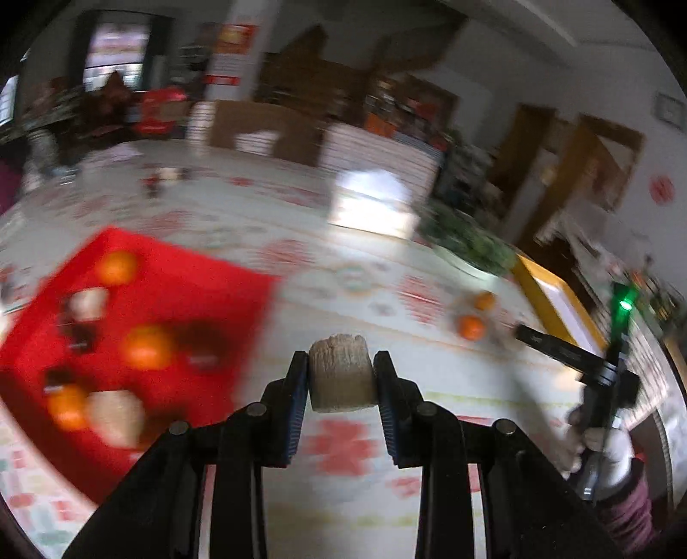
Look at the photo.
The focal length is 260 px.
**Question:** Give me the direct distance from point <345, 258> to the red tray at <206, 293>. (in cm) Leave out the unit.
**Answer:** 19.2

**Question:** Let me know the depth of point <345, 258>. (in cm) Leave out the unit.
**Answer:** 36.1

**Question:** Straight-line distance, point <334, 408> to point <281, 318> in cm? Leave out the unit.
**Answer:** 15.9

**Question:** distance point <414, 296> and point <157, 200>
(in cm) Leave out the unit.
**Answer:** 42.8

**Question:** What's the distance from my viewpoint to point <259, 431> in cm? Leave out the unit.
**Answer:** 6.8

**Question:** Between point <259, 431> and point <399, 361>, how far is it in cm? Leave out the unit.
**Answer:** 20.4

